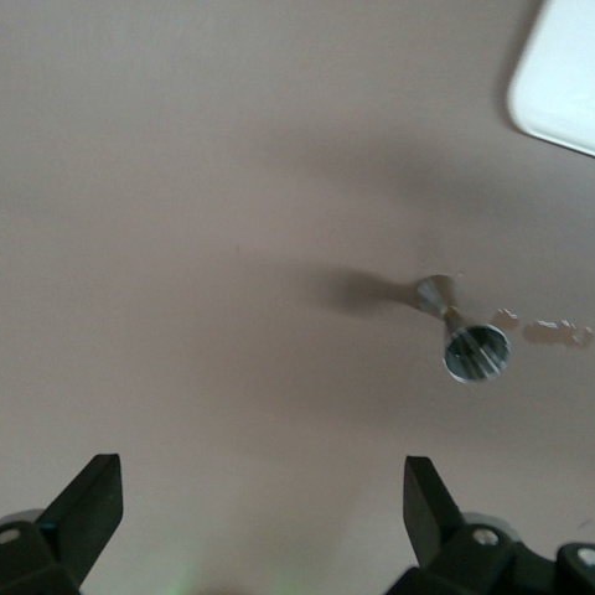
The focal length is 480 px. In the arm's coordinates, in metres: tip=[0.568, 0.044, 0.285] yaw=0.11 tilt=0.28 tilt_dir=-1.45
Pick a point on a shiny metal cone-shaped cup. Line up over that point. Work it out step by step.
Shiny metal cone-shaped cup: pixel (477, 347)
Spot straight below the gripper: (278, 256)
Error right in the image ≈ 0.151 m
Error up in the image ≈ -0.048 m
Image right, in the arm's axes = (cos(yaw), sin(yaw)) = (cos(0.11), sin(0.11)) = (0.994, 0.110)
Image up, in the arm's axes = (-sin(yaw), cos(yaw)) = (-0.110, 0.994)
Move = error right · image right + error up · image up = 0.151 · (0.994, 0.110) + (-0.048) · (-0.110, 0.994) = (0.155, -0.031) m
Target = tip + move = (0.568, 0.044) + (0.155, -0.031) = (0.723, 0.013) m
Length of the move = √(0.155² + (-0.031)²) = 0.158 m
Lined up before the move (within 0.02 m)? 0.158 ≥ 0.02, so no
